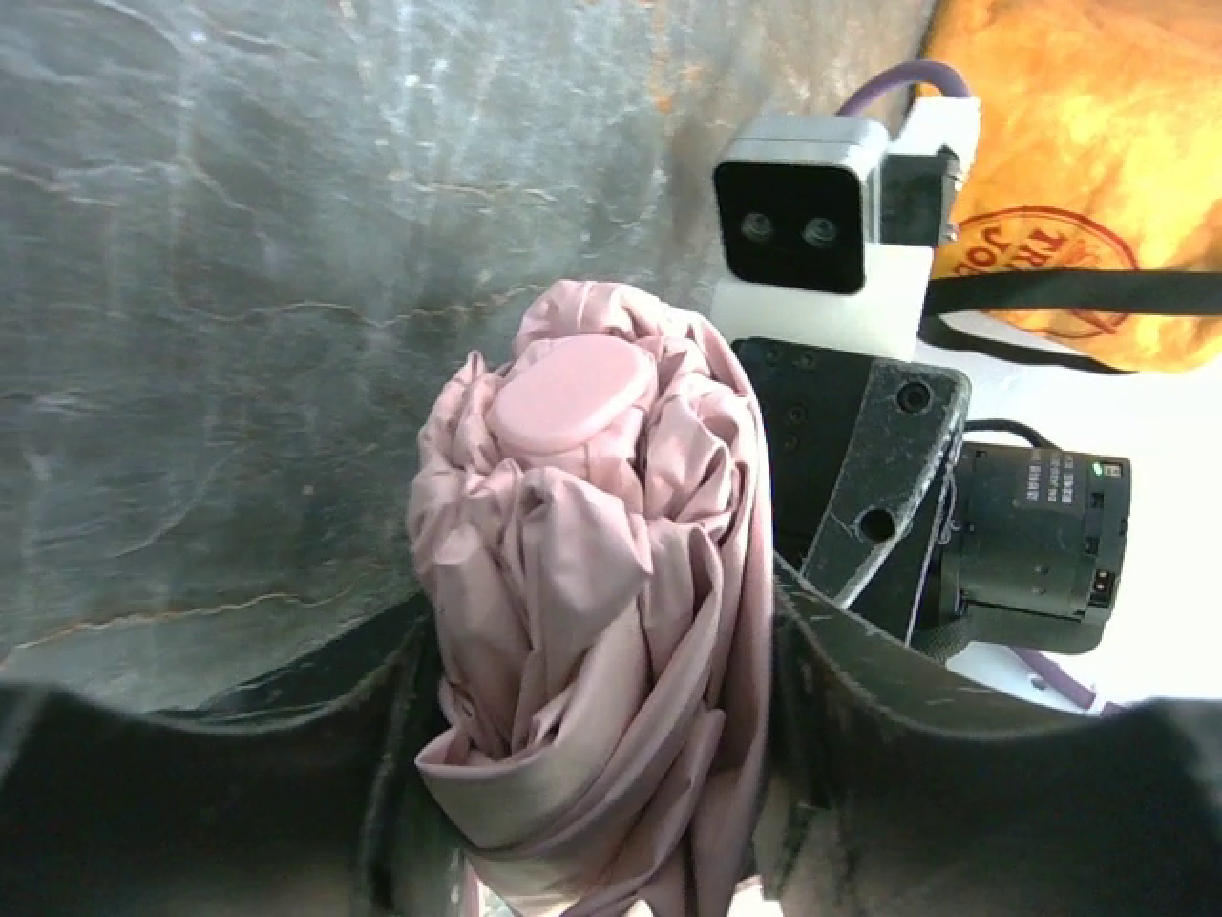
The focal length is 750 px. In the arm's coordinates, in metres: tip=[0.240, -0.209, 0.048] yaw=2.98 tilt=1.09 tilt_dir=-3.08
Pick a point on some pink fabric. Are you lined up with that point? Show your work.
Pink fabric: at (596, 577)
Going straight down, the gripper lands at: (443, 495)
Error right in the image ≈ -0.040 m (measured parallel to the ground, though from here the point appears right of the landing spot)
Error up in the image ≈ 0.043 m (measured parallel to the ground, though from here the point appears below the landing spot)
Image right, in the arm's axes = (cos(yaw), sin(yaw)) = (cos(2.98), sin(2.98)) = (-0.987, 0.161)
Image up, in the arm's axes = (-sin(yaw), cos(yaw)) = (-0.161, -0.987)
Move = error right × image right + error up × image up = -0.040 × (-0.987, 0.161) + 0.043 × (-0.161, -0.987) = (0.033, -0.049) m
New position = tip + move = (0.240, -0.209) + (0.033, -0.049) = (0.273, -0.258) m
Length of the move = √(0.033² + (-0.049)²) = 0.059 m
Lined up (within 0.02 m)? 0.059 ≥ 0.02, so no
